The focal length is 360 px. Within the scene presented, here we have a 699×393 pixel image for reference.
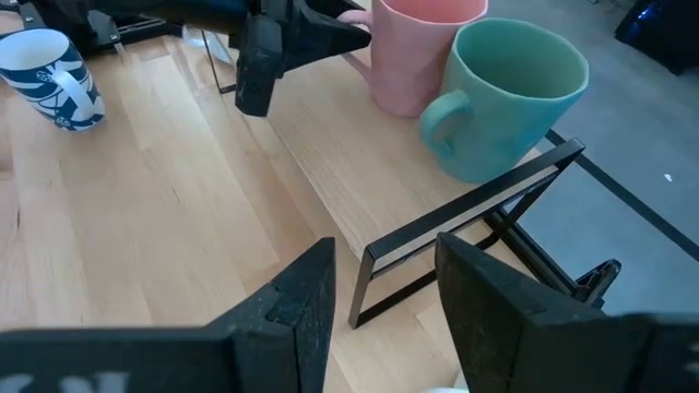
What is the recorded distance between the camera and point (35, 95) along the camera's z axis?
421 millimetres

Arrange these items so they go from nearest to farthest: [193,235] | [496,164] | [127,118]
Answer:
[496,164], [193,235], [127,118]

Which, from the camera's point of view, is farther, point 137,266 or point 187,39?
point 187,39

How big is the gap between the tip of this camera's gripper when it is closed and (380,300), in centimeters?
28.7

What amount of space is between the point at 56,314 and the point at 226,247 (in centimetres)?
17.3

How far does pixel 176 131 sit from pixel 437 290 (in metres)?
0.404

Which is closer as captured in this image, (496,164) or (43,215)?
(496,164)

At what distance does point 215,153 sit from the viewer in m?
0.480

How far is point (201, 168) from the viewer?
0.463m

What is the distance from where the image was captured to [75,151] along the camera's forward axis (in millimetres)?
467

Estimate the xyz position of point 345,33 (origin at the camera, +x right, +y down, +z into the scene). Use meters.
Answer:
(-0.002, -0.120, 0.262)

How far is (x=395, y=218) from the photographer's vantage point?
0.266 m

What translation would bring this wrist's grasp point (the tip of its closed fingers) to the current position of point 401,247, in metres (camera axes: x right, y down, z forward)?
(0.022, 0.013, 0.112)

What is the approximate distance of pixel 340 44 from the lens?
10.48 inches

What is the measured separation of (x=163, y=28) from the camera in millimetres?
611

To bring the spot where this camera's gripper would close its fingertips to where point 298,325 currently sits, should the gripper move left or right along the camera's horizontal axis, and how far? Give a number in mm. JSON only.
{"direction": "left", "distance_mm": 19}

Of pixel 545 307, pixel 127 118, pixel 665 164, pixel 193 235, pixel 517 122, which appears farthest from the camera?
pixel 665 164

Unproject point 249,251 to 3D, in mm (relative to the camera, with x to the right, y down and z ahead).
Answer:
(-112, 62, 403)

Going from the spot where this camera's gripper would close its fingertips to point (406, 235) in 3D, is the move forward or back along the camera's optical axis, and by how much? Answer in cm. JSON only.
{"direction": "forward", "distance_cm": 11.6}

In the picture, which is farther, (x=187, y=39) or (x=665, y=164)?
(x=665, y=164)

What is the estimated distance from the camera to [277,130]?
1.019ft

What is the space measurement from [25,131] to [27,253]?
19.9 centimetres

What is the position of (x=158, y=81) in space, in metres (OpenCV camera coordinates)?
(-0.296, -0.179, 0.552)

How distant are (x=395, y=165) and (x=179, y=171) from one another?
30.5 centimetres

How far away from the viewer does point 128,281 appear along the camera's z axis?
1.232 ft

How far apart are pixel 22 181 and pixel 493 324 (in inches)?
22.28

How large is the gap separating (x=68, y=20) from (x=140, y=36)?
9.6 centimetres
